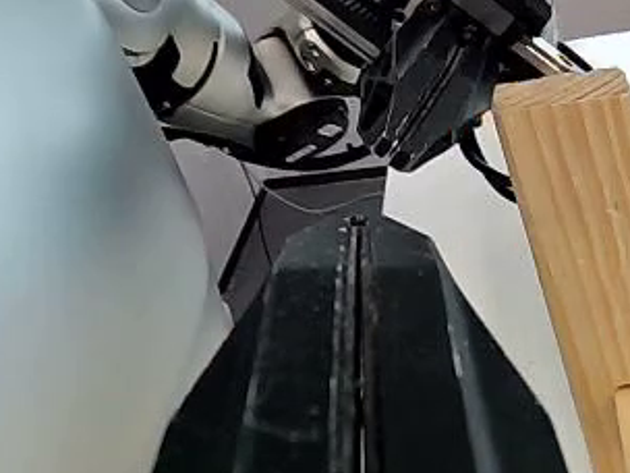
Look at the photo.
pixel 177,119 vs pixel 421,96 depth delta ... 13 centimeters.
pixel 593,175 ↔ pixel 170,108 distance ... 27 centimeters.
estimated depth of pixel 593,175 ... 14 centimeters.
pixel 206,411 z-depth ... 6 centimeters.
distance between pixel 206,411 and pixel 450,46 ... 21 centimeters.
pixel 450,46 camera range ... 25 centimeters.
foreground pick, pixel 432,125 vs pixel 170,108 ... Pixel 432,125.
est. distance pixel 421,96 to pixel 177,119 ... 18 centimeters.
